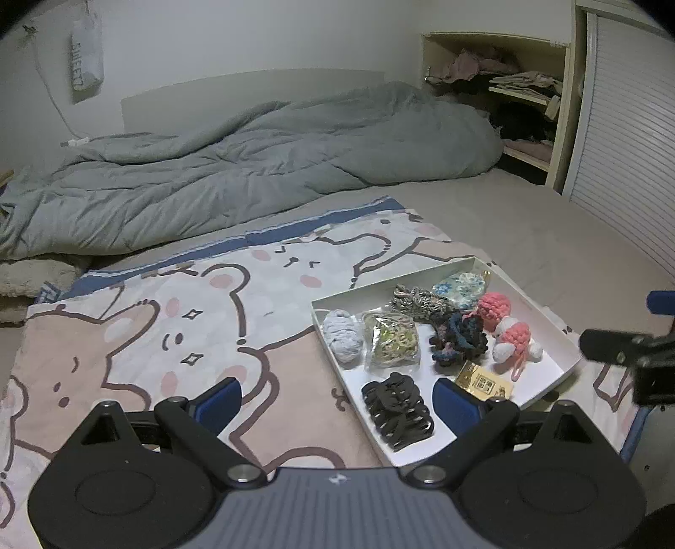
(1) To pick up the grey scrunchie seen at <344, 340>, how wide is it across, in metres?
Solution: It measures about 0.05 metres.
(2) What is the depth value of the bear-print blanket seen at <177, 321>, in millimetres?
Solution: It's roughly 483 millimetres from the lens.
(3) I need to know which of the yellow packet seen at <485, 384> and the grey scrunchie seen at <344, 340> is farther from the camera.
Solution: The grey scrunchie, by depth.
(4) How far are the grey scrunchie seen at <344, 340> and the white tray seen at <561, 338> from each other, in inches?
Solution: Best guess: 13 inches.
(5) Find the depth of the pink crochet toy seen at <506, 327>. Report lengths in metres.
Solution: Maybe 0.39 metres.
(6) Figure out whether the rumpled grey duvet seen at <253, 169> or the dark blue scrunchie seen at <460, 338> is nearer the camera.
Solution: Should be the dark blue scrunchie.
